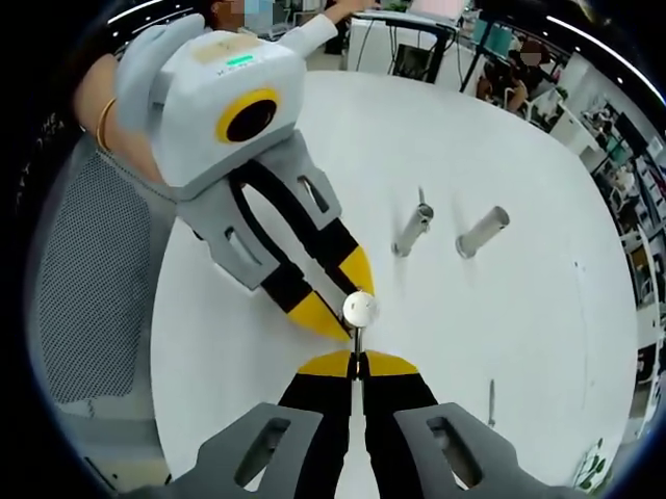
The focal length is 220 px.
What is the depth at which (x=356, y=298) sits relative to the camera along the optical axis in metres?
0.11

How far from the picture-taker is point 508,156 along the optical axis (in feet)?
0.97

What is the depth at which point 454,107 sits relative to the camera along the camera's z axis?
0.34m

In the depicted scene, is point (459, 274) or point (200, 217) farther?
point (459, 274)

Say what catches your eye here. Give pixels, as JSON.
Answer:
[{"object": "cotter pin", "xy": [356, 335]}]

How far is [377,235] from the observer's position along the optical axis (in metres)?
0.20

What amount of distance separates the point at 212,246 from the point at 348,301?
0.07 meters

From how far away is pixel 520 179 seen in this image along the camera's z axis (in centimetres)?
27.2

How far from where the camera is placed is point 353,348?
158mm

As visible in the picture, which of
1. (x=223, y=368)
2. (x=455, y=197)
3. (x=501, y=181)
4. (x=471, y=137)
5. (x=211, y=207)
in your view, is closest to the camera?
(x=211, y=207)

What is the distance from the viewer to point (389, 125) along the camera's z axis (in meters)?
0.28

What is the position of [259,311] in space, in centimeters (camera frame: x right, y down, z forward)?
(-7.1, 4.8, 16.5)

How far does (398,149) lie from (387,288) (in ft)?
0.60

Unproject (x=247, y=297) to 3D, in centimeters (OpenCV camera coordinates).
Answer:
(-8.4, 3.8, 16.8)

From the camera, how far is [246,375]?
14.1cm

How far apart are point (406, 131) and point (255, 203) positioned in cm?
23.1

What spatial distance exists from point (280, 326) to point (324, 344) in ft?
0.12

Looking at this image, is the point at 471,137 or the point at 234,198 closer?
the point at 234,198
